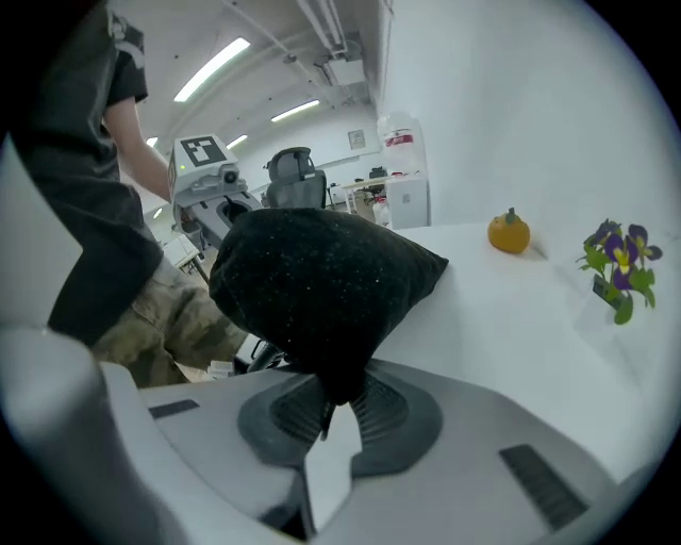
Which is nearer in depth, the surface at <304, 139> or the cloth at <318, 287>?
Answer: The cloth at <318, 287>
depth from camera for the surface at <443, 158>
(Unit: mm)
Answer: 663 mm
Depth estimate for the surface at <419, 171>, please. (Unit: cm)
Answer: 101 cm
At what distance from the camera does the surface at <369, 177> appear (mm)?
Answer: 4891 mm
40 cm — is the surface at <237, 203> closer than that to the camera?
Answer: Yes
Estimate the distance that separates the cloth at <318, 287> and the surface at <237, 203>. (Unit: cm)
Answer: 19 cm
